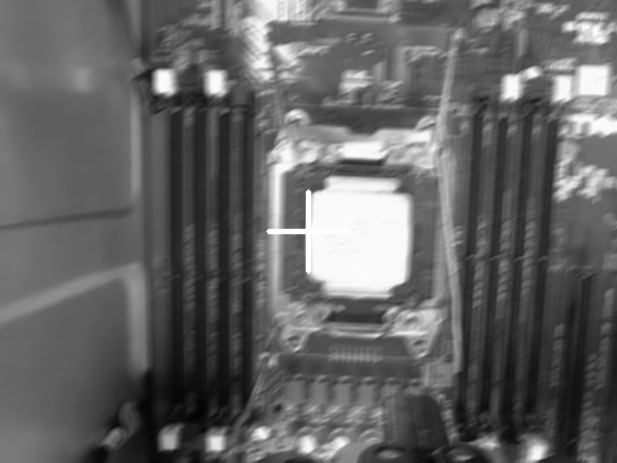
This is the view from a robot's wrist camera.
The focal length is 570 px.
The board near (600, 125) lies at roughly 23 centimetres from the camera.
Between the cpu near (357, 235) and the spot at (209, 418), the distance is 10 centimetres.
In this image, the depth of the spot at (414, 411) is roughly 14 centimetres.
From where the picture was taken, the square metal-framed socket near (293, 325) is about 25 centimetres away.
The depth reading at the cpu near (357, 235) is 24 centimetres.
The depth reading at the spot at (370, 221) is 24 centimetres.
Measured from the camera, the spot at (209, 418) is 25 centimetres away.
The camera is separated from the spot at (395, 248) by 24 centimetres.
